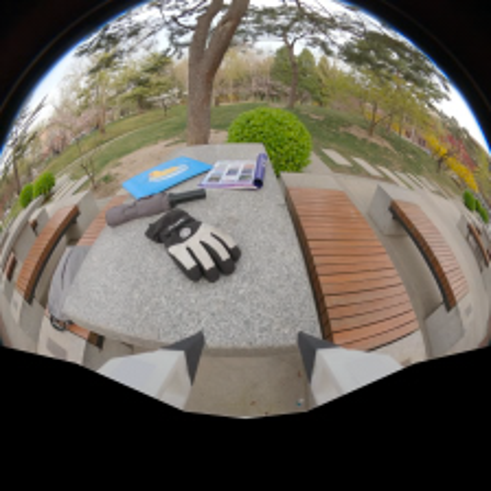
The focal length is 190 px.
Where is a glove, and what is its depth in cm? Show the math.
Position in the image: (200, 248)
Endpoints: (177, 262), (211, 227)
Size in pixels = sqrt((211 - 177)^2 + (262 - 227)^2) = 49 px
Actual size: about 10.2 cm
Distance = focal length * actual size / size in pixels = 190 * 10.2 / 49 = 39.6 cm
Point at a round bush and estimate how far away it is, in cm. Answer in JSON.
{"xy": [286, 139], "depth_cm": 177.0}
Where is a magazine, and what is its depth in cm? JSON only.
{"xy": [226, 174], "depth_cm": 70.5}
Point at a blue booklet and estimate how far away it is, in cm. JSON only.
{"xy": [167, 174], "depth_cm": 68.3}
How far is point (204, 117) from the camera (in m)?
2.455
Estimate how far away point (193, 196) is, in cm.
54.2
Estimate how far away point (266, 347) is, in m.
0.270
